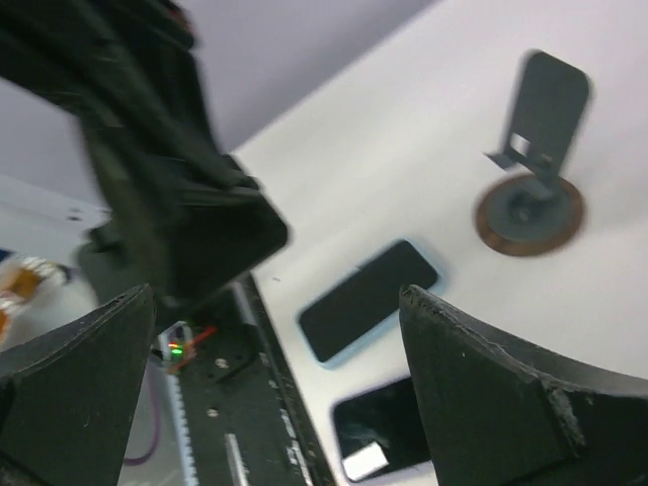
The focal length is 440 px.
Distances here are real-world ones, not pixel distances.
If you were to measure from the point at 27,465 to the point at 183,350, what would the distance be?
46.5 cm

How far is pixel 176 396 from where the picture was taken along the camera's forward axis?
19.32 inches

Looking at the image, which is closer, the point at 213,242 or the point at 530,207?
the point at 213,242

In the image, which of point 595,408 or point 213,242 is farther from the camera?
point 213,242

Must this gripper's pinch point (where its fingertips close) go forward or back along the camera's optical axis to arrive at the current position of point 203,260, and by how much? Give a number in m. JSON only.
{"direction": "forward", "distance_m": 0.046}

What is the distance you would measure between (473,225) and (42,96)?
39.0 centimetres

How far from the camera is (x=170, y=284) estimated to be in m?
0.192

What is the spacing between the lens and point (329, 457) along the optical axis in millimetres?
392

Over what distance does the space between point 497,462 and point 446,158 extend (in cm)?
46.0

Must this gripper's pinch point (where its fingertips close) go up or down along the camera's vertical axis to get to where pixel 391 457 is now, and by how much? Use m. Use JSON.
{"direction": "down", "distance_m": 0.157}

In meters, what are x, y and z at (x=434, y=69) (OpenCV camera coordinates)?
(0.145, -0.230, 0.597)

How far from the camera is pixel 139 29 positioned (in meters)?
0.191

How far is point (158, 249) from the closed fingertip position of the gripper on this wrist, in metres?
0.064

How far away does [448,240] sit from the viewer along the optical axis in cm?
45.6

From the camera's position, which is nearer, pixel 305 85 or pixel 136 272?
pixel 136 272

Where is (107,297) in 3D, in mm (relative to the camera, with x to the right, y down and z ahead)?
(-116, 29, 224)

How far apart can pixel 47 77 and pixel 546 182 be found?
35.3cm

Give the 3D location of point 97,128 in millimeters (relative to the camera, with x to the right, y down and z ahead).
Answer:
(-90, -46, 165)

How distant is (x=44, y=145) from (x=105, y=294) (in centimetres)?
52.4

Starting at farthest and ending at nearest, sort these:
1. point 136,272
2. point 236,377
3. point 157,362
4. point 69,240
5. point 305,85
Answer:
point 305,85 → point 157,362 → point 236,377 → point 69,240 → point 136,272

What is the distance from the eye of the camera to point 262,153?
0.664 meters

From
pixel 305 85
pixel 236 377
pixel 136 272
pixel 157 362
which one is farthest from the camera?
pixel 305 85

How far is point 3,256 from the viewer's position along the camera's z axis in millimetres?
812

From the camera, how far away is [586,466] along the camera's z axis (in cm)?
6.5

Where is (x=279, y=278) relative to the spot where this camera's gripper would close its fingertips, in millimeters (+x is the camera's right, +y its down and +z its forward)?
(-37, 26, 373)

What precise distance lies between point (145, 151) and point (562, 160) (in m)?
0.305

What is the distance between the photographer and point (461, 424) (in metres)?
0.102
